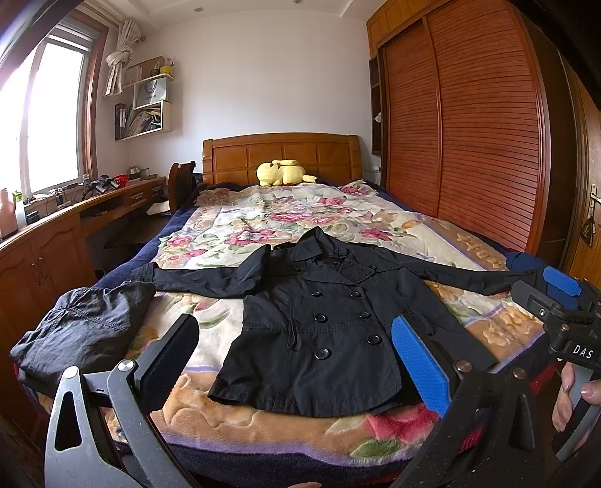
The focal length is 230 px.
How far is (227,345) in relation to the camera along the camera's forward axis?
0.356m

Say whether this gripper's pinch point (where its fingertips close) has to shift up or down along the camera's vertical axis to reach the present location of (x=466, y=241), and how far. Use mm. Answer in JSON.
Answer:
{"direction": "up", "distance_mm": 71}

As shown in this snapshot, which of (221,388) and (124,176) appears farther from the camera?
(124,176)

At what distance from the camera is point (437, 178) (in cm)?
100.1

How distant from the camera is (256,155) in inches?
66.64

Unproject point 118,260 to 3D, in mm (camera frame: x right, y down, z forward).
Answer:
(-1052, 51, 1103)

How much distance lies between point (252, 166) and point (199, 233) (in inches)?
39.78

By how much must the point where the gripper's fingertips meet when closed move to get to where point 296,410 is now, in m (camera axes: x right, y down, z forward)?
(0.003, 0.156, 0.102)

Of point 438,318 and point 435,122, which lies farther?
point 435,122

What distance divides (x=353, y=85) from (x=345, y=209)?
1379 millimetres

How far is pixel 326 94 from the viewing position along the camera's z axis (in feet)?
5.375

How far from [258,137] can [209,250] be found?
1.302 meters

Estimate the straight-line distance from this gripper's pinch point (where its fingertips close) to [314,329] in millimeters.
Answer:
271

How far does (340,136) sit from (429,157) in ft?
2.952

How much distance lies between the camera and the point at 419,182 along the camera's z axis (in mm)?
1163

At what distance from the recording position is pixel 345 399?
0.797 ft

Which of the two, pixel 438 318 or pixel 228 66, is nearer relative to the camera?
pixel 438 318

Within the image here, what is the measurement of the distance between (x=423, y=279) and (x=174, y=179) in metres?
1.172

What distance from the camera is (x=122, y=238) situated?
3.610 feet

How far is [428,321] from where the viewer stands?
36.3 cm

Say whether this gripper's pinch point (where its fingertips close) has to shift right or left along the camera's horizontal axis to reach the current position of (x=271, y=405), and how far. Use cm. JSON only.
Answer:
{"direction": "left", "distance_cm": 2.7}

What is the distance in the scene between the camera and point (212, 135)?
1.675m

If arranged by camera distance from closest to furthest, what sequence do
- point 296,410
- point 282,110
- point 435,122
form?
point 296,410 → point 435,122 → point 282,110

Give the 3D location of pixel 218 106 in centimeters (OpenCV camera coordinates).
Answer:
(-62.5, -121.6, 158.3)

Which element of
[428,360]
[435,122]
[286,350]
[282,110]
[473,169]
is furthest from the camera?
[282,110]

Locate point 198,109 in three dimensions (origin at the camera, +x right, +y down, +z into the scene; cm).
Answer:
(-79.9, -120.0, 156.6)

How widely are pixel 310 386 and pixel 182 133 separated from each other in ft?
6.713
